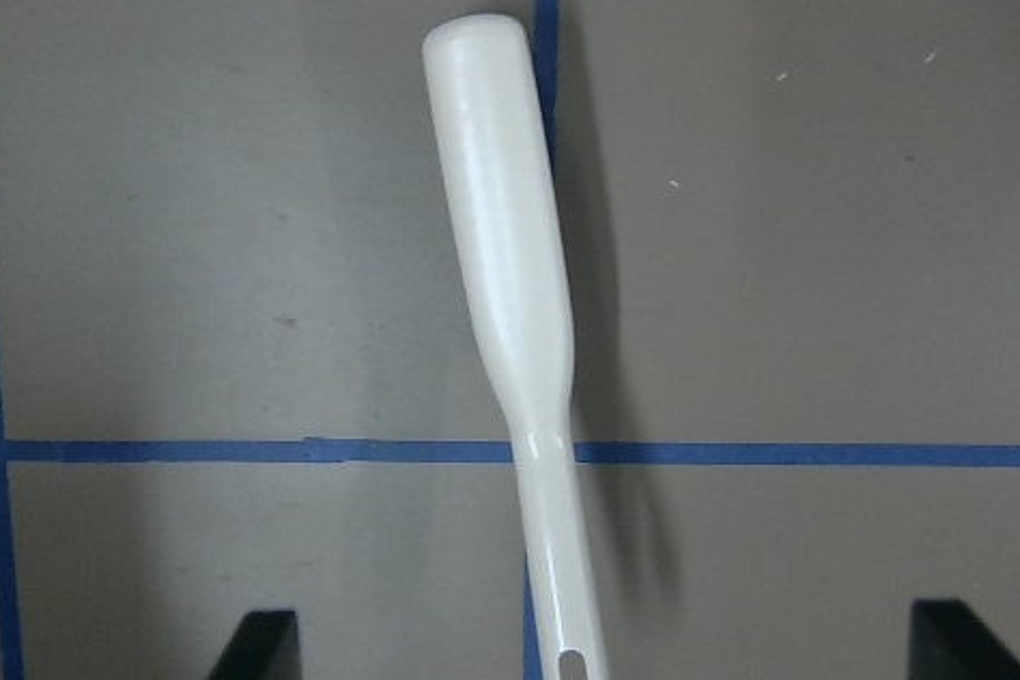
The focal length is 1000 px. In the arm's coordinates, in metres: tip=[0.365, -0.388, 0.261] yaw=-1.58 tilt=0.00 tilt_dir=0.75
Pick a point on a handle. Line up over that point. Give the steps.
Handle: pixel (491, 147)
Going straight down, the gripper lands at: (566, 367)
Error right in the picture ≈ -0.026 m
Error up in the picture ≈ 0.083 m
Picture right, in the arm's axes = (cos(yaw), sin(yaw)) = (cos(-1.58), sin(-1.58)) = (-0.009, -1.000)
Picture up, in the arm's axes = (-sin(yaw), cos(yaw)) = (1.000, -0.009)
Move = error right × picture right + error up × picture up = -0.026 × (-0.009, -1.000) + 0.083 × (1.000, -0.009) = (0.083, 0.025) m
New position = tip + move = (0.365, -0.388) + (0.083, 0.025) = (0.448, -0.363) m
Distance to move = √(0.083² + 0.025²) = 0.087 m
Already lined up (within 0.02 m)? 0.087 ≥ 0.02, so no
